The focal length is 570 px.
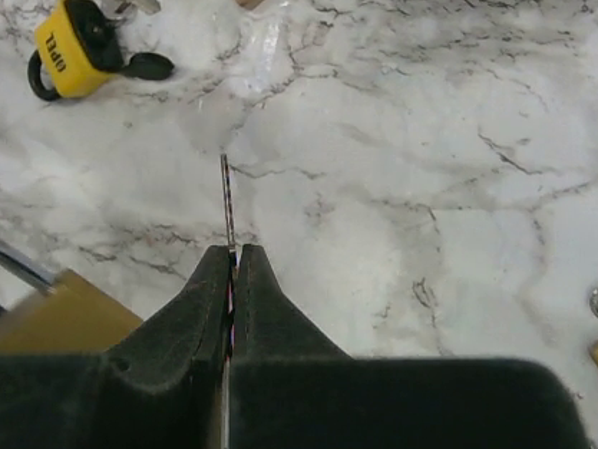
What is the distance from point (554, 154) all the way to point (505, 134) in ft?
0.066

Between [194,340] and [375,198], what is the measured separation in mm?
187

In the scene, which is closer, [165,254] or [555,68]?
[555,68]

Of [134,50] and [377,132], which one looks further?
[134,50]

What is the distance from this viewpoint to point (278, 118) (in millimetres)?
279

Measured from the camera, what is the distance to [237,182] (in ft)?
0.958

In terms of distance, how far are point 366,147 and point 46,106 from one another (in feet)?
0.695

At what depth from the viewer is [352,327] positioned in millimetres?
275

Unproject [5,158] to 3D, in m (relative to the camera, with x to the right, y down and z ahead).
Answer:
(-0.198, -0.044, 0.364)

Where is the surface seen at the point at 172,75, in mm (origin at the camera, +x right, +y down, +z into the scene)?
(-70, -82, 302)

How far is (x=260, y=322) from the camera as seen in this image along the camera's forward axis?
94mm

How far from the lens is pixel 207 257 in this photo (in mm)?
134

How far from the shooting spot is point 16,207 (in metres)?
0.363

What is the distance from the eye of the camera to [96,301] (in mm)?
209

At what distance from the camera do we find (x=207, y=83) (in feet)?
0.963

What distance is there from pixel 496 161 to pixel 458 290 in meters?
0.058

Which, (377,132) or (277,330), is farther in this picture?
(377,132)

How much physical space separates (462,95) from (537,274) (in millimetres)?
81

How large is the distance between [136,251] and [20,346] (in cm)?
12.6

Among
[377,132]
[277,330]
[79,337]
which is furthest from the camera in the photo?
[377,132]

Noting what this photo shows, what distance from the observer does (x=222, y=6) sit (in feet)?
0.935

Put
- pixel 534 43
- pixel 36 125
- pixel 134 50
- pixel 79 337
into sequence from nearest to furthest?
pixel 79 337 → pixel 534 43 → pixel 134 50 → pixel 36 125

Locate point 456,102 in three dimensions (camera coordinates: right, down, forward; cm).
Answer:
(6.8, -5.3, 24.4)
